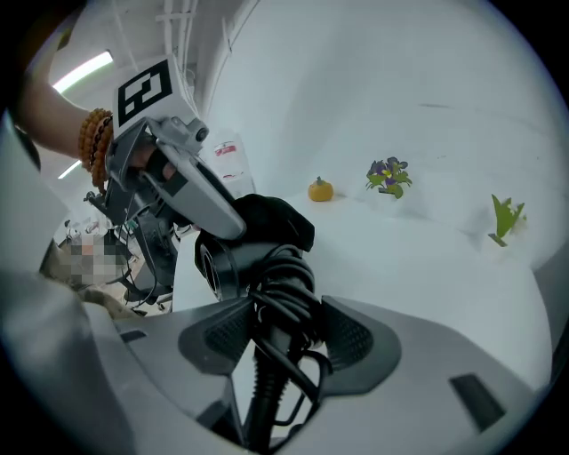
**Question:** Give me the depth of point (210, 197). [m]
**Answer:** 0.097

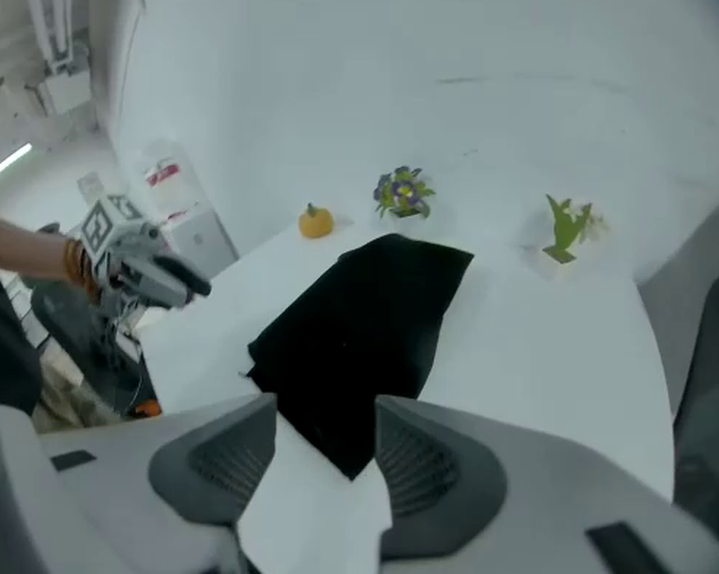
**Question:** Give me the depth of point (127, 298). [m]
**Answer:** 0.181

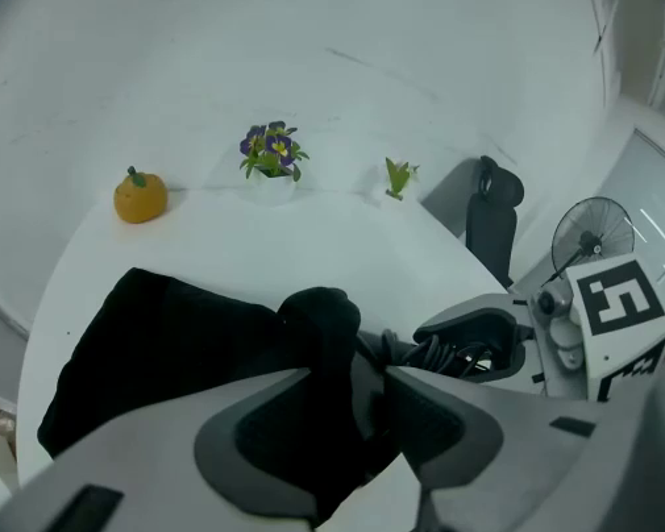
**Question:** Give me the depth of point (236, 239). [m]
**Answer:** 0.310

